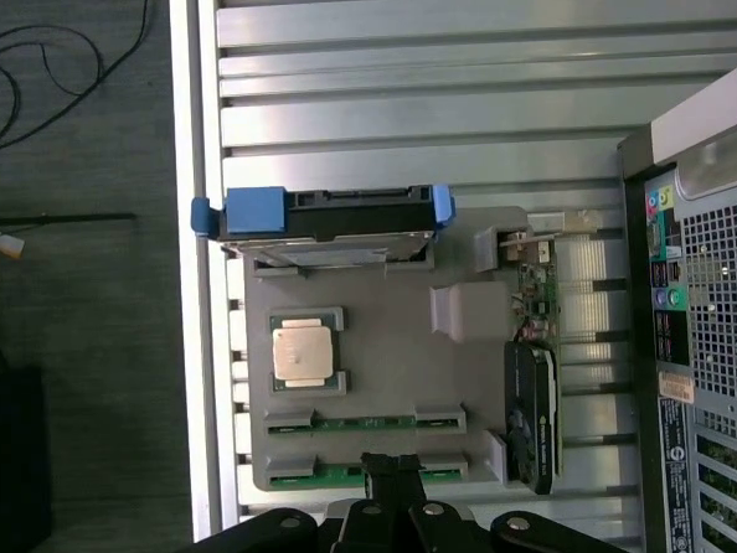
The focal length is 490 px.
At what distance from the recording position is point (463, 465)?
34.2 centimetres

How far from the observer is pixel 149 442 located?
3.952 feet

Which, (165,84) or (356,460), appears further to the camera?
(165,84)

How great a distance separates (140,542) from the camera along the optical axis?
1192mm

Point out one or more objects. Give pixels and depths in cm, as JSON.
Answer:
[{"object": "ram", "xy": [338, 473], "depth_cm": 35.1}, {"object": "gray tray", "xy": [469, 313], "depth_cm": 23.2}]

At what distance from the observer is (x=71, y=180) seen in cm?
125.9

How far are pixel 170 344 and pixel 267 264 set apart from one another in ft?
3.258

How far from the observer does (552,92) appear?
15.17 inches

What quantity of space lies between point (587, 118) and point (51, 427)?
4.525 ft

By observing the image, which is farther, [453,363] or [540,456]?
[453,363]

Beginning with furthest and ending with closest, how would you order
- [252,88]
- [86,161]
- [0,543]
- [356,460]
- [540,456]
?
[86,161]
[0,543]
[252,88]
[356,460]
[540,456]

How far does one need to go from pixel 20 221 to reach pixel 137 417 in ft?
1.795

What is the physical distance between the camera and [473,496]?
36.8 cm

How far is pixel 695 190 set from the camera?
0.309 m

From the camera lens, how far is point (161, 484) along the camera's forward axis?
1.198 m

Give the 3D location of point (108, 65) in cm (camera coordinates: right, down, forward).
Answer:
(-67.9, -55.2, 127.8)

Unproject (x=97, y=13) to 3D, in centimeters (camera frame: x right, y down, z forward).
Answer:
(-71.3, -69.3, 129.0)

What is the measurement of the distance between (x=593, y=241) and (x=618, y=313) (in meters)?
0.059
